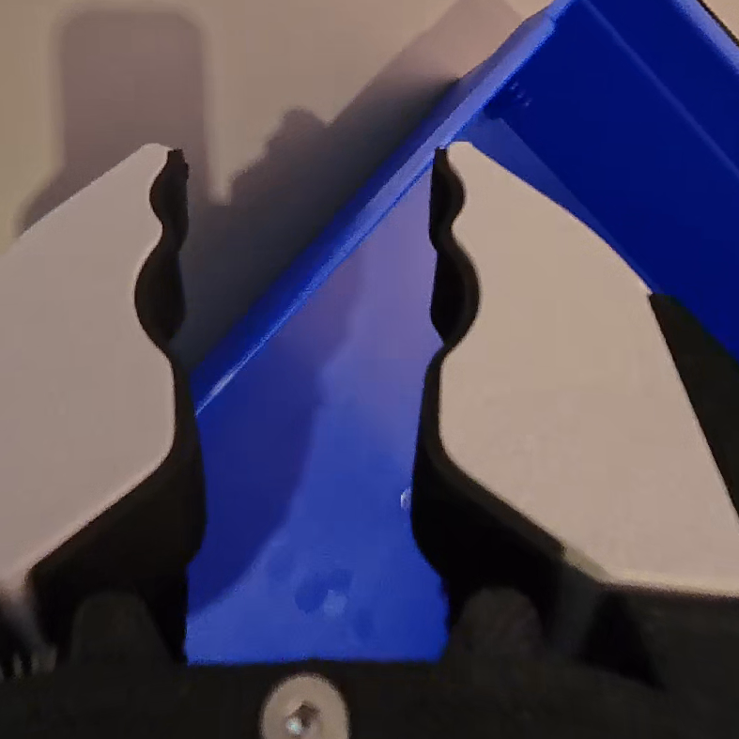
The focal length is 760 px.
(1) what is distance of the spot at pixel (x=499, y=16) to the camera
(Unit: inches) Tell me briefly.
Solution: Relative to the camera, the spot at pixel (x=499, y=16) sits at a depth of 11.1 inches.
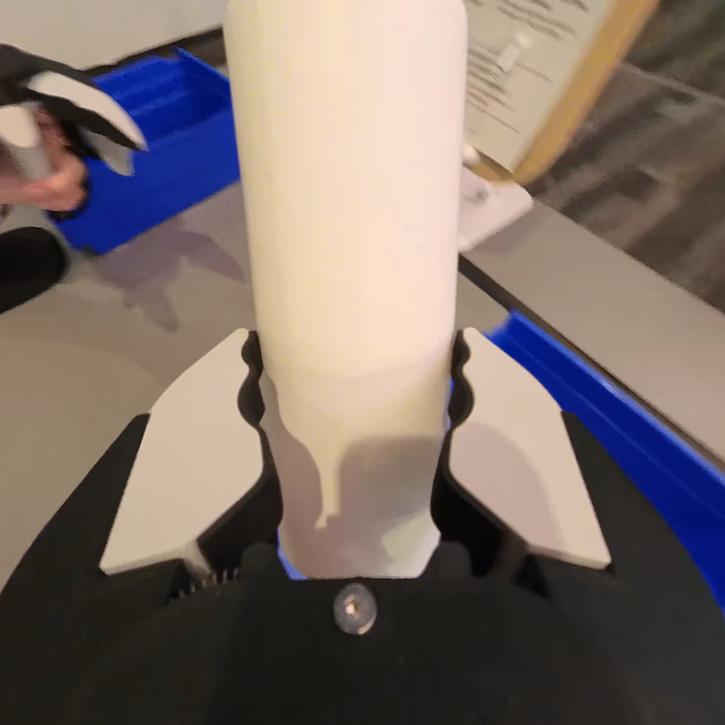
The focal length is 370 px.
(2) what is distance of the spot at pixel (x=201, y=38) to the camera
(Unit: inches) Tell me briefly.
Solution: Relative to the camera, the spot at pixel (x=201, y=38) sits at a depth of 94.9 inches.
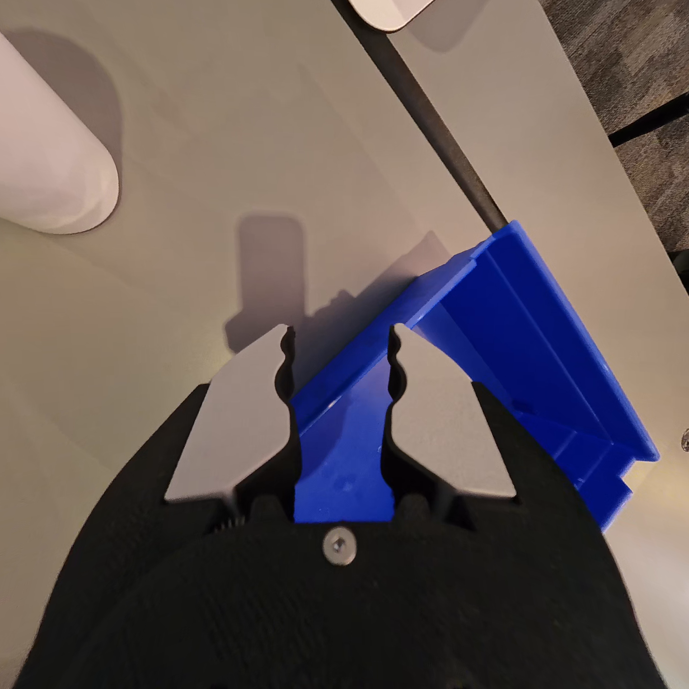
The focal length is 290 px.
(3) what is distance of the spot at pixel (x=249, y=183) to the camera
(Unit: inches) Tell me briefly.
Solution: Relative to the camera, the spot at pixel (x=249, y=183) sits at a depth of 8.5 inches.
